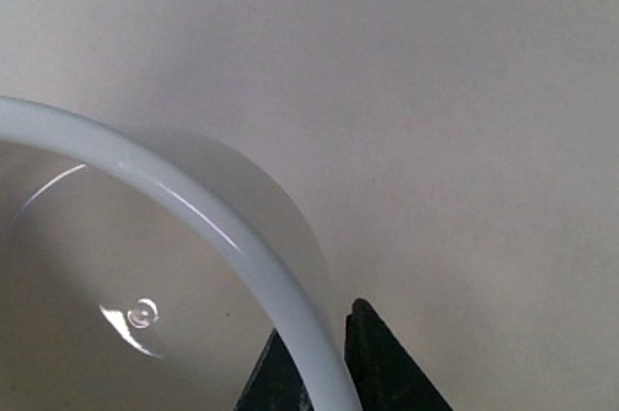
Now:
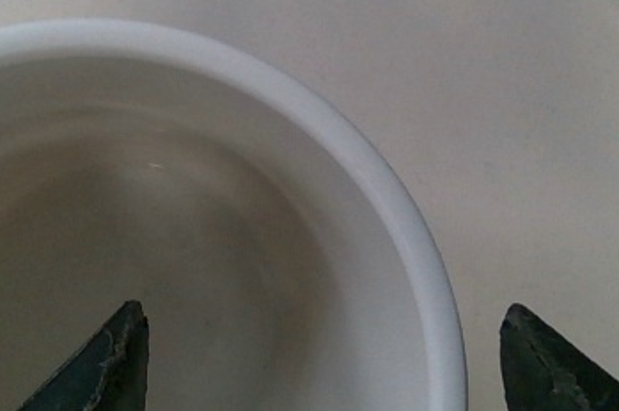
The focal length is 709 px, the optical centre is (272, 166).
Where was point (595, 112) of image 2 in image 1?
[564, 37]
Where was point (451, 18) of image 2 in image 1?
out of view
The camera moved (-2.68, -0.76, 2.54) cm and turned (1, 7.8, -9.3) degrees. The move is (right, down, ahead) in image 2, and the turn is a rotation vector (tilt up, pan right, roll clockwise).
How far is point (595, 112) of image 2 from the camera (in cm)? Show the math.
In image 1: (564, 37)
Lens distortion: small
With the camera's turn undone = (564, 37) rotated by (-1, -7.8, 9.3) degrees = (471, 94)
Disparity in x = 471 - 595 = -124 px
Pixels from centre = 471 - 272 = 199 px
Depth = (focal length * move right - pixels from centre * move ahead) / disparity = (709 * (-2.68) - 199 * 2.54) / (-124) = (-1900.12 - 505.46) / (-124) = -2405.58 / (-124) = 19.4 cm
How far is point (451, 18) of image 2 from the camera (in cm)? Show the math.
In image 1: out of view, so can't triangulate
Estimated depth ≈ 19.2 cm
